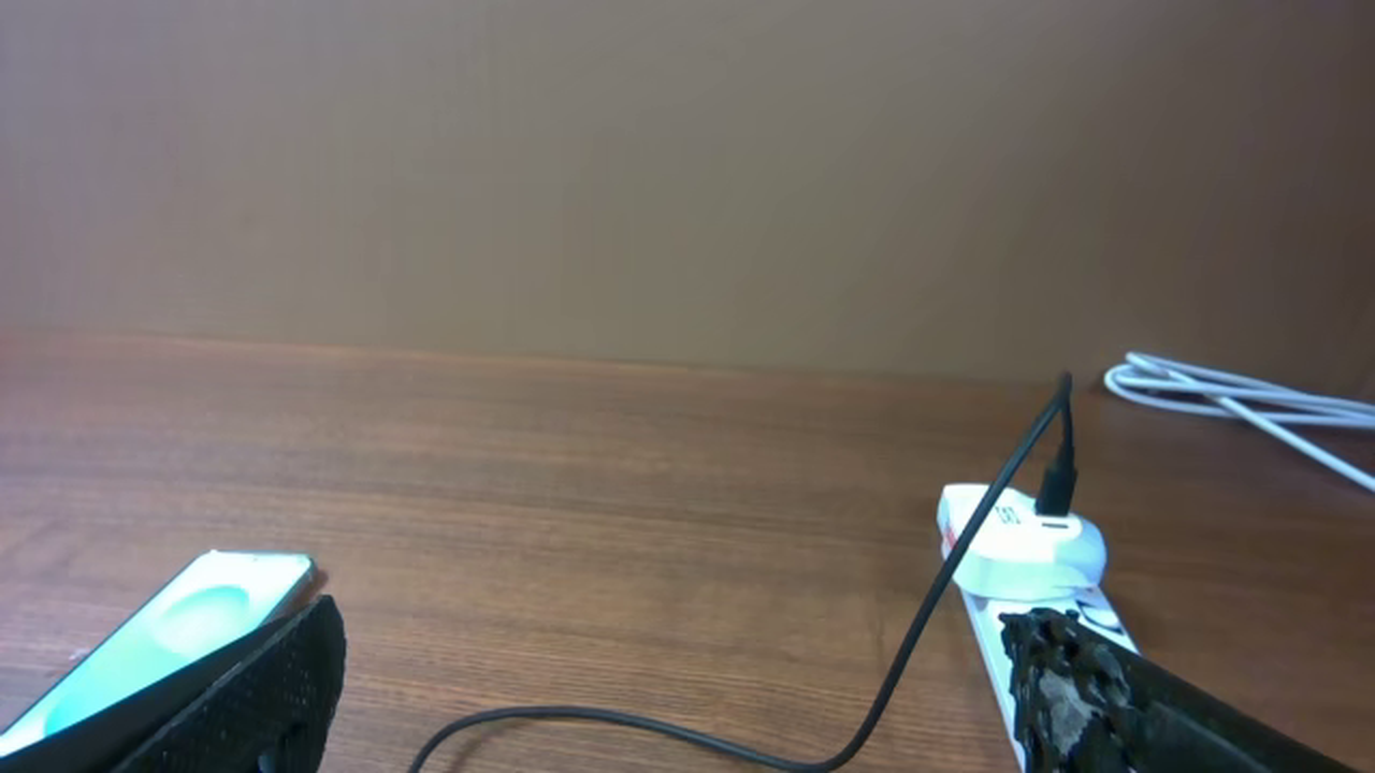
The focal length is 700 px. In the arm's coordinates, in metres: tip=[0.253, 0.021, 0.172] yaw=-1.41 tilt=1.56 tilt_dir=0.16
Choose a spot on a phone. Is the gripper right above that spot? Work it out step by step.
Phone: pixel (230, 589)
Where the gripper would land: below the image
Offset right in the image ≈ -0.226 m
Offset up in the image ≈ 0.203 m
Image right, in the arm's axes = (cos(yaw), sin(yaw)) = (cos(-1.41), sin(-1.41)) = (0.160, -0.987)
Image up, in the arm's axes = (-sin(yaw), cos(yaw)) = (0.987, 0.160)
Move = offset right × image right + offset up × image up = -0.226 × (0.160, -0.987) + 0.203 × (0.987, 0.160) = (0.164, 0.256) m
New position = tip + move = (0.253, 0.021) + (0.164, 0.256) = (0.417, 0.277) m
Length of the move = √(0.164² + 0.256²) = 0.304 m
Lined up (within 0.02 m)? 0.304 ≥ 0.02, so no
